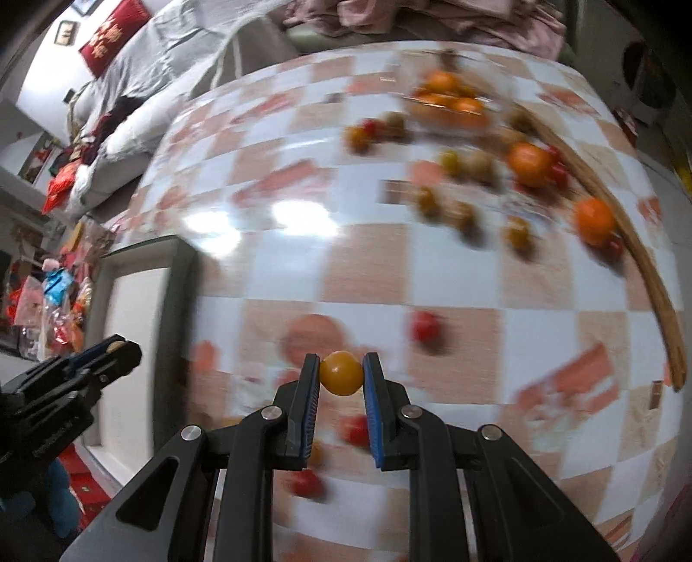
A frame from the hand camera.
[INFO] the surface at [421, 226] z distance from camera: 7.4 in
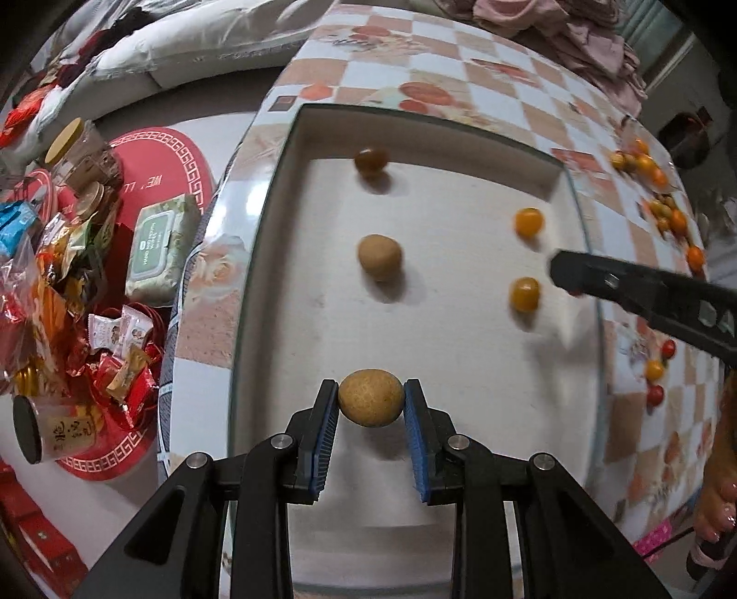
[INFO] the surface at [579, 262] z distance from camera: 4.0 in
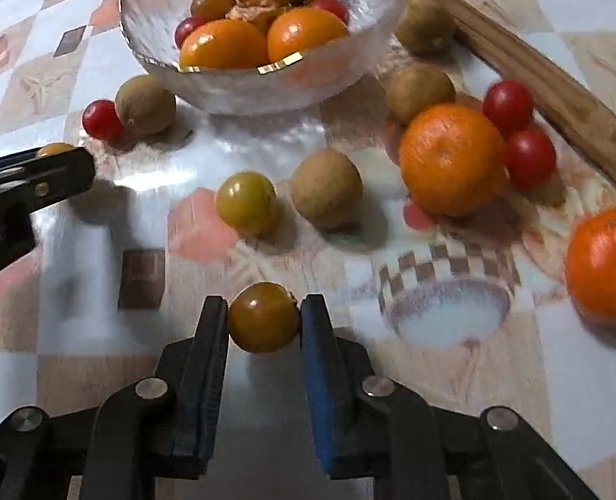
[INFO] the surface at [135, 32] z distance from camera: 5.7 in
